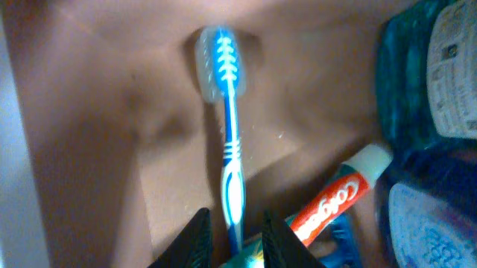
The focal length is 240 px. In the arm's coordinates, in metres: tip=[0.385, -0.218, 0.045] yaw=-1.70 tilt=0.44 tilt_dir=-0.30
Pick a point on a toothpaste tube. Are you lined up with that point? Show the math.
Toothpaste tube: pixel (356, 176)
Spot straight below the gripper: (232, 193)
Gap right in the picture ≈ 0.069 m
Gap up in the picture ≈ 0.010 m
Picture right, in the arm's axes = (cos(yaw), sin(yaw)) = (cos(-1.70), sin(-1.70)) = (-0.129, -0.992)
Picture up, in the arm's axes = (-sin(yaw), cos(yaw)) = (0.992, -0.129)
Move = gap right * picture right + gap up * picture up = 0.069 * (-0.129, -0.992) + 0.010 * (0.992, -0.129) = (0.001, -0.070) m
Target = tip + move = (0.385, -0.218) + (0.001, -0.070) = (0.386, -0.288) m
Distance to move = sqrt(0.001^2 + (-0.070)^2) = 0.070 m
Lined up (within 0.02 m)? 0.070 >= 0.02, so no
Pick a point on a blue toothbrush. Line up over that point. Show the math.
Blue toothbrush: pixel (220, 73)
Spot straight below the gripper: (232, 193)
Gap right in the picture ≈ -0.006 m
Gap up in the picture ≈ 0.064 m
Picture right, in the arm's axes = (cos(yaw), sin(yaw)) = (cos(-1.70), sin(-1.70)) = (-0.129, -0.992)
Picture up, in the arm's axes = (-sin(yaw), cos(yaw)) = (0.992, -0.129)
Move = gap right * picture right + gap up * picture up = -0.006 * (-0.129, -0.992) + 0.064 * (0.992, -0.129) = (0.064, -0.002) m
Target = tip + move = (0.385, -0.218) + (0.064, -0.002) = (0.449, -0.220) m
Distance to move = sqrt(0.064^2 + (-0.002)^2) = 0.064 m
Already lined up (within 0.02 m)? 0.064 >= 0.02, so no
